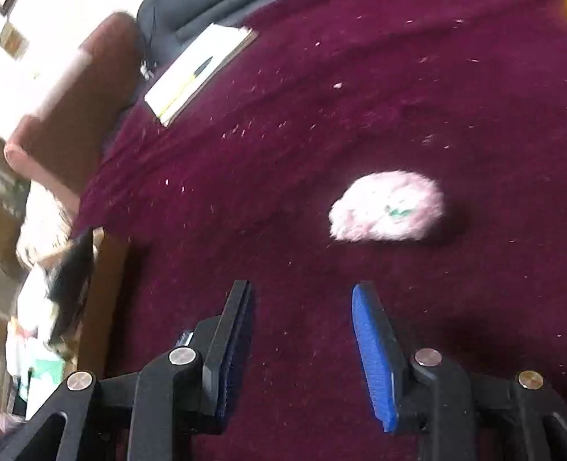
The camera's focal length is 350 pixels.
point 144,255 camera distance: 33.8cm.
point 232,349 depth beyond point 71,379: 2.1cm.
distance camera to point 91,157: 133.4cm.
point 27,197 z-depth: 272.9cm.
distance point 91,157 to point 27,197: 217.6cm.
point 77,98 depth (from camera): 125.7cm.
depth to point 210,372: 8.0cm.
